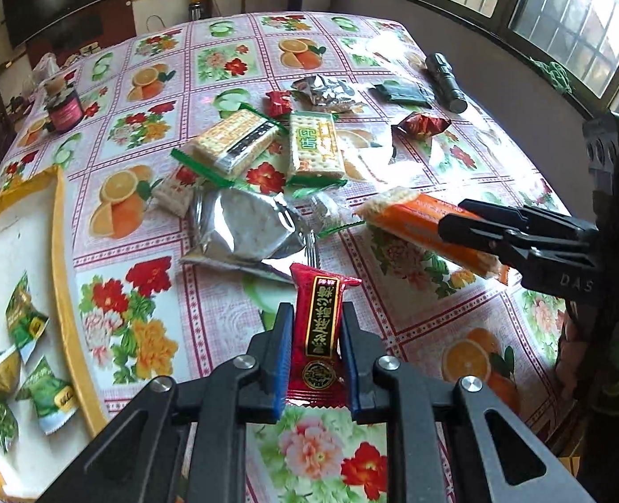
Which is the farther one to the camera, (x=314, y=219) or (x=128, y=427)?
(x=314, y=219)

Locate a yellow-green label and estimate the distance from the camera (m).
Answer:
(311, 144), 0.238 m

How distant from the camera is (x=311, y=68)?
349 millimetres

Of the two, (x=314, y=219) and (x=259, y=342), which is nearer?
(x=259, y=342)

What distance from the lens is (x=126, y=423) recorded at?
1.93 inches

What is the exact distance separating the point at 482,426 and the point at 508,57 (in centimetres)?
129.5

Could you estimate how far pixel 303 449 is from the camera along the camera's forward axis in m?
0.134

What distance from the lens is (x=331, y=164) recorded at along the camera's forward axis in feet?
0.746

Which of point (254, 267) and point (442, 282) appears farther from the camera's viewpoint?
point (442, 282)

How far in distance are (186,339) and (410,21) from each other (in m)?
1.715

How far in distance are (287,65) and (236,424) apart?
43.5 centimetres

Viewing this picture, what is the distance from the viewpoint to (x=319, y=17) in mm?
411

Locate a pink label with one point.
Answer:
[65,110]

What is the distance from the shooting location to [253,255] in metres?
0.179

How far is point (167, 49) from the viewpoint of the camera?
32.6cm

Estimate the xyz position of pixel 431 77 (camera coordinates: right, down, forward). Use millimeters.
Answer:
(229, -327, 400)

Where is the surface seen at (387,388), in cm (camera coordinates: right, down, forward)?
(2.3, 4.1, 7.3)

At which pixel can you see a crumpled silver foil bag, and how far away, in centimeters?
[241,226], 18.6 centimeters

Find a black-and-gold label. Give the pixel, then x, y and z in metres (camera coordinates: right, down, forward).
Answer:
[320,326], at (0.004, 0.030, 0.108)

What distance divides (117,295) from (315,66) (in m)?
0.396

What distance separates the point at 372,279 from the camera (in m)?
0.198
